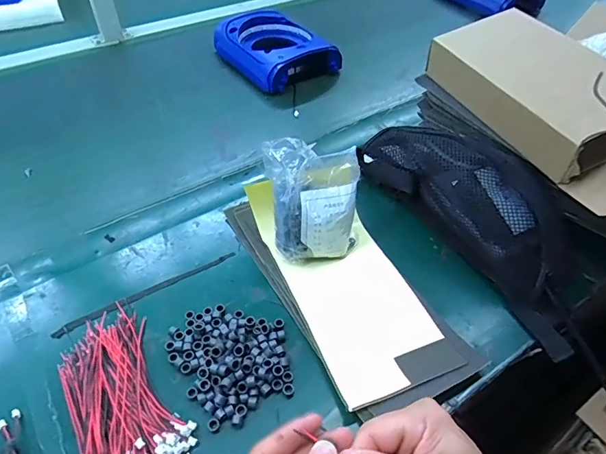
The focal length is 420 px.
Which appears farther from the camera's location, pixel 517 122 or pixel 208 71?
pixel 208 71

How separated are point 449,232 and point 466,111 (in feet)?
0.495

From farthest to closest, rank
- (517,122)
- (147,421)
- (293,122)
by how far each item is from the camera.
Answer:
1. (293,122)
2. (517,122)
3. (147,421)

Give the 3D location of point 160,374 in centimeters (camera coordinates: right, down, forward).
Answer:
(-13.4, 13.9, 39.2)

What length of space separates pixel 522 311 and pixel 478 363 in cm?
9.0

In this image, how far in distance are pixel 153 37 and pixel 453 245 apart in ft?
2.354

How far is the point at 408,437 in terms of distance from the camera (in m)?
0.253

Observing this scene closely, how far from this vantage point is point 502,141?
49.1 cm

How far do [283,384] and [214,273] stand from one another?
0.154 meters

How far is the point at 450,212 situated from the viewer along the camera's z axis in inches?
19.90

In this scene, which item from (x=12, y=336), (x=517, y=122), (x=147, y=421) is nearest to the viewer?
(x=147, y=421)

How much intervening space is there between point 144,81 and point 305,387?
68.2cm

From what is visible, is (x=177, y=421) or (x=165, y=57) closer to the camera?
(x=177, y=421)

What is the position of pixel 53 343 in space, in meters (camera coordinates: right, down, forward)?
(-0.246, 0.115, 0.407)

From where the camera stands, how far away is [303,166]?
0.416m

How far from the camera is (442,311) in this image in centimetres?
43.9

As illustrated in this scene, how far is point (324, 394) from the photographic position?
38.9 cm

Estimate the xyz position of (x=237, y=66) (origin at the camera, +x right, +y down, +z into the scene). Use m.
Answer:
(-0.122, -0.297, 0.770)

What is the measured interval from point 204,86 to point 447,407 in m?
0.664

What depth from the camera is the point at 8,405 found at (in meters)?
0.364

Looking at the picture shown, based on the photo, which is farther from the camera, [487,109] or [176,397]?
[487,109]

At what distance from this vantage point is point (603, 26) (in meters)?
0.629

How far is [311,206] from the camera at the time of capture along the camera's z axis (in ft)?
1.399
